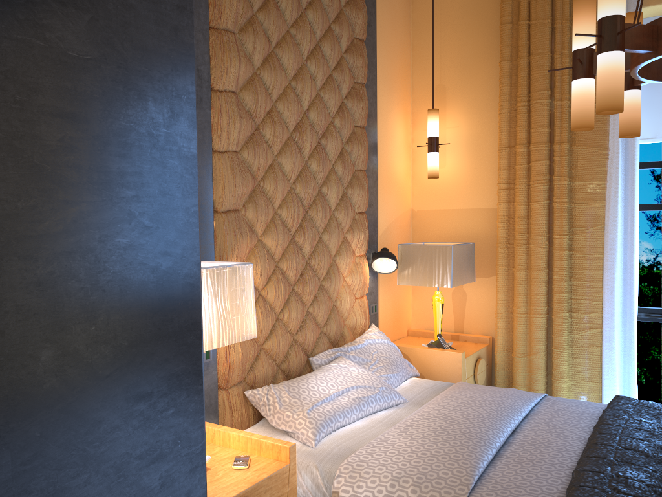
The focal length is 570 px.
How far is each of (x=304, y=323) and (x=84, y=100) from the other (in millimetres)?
2620

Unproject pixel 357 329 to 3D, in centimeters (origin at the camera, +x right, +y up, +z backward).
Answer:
(18, -47, -393)

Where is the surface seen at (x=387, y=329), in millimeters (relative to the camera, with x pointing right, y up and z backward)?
(445, -538, -4505)

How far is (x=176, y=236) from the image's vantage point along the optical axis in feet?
3.40

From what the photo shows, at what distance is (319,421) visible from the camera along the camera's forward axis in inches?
109

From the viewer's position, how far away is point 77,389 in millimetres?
877

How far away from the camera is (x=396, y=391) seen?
10.7 ft

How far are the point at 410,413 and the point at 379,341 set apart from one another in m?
0.72

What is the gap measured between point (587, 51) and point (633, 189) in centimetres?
189

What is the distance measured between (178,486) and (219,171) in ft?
6.37

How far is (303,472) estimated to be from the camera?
254 cm

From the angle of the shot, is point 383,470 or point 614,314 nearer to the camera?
point 383,470

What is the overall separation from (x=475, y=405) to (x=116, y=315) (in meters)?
2.45

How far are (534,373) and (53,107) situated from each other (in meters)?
3.93

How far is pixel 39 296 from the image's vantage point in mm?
823

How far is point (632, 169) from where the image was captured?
3.84 metres

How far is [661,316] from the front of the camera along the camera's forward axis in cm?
411

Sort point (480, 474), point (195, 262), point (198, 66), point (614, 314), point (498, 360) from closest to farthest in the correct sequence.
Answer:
point (195, 262), point (480, 474), point (198, 66), point (614, 314), point (498, 360)

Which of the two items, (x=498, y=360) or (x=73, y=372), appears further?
(x=498, y=360)

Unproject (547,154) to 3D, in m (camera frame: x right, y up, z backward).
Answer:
(1.52, 0.75, -4.03)

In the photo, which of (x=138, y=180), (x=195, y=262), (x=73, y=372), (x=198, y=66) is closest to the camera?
(x=73, y=372)

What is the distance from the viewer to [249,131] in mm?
2943
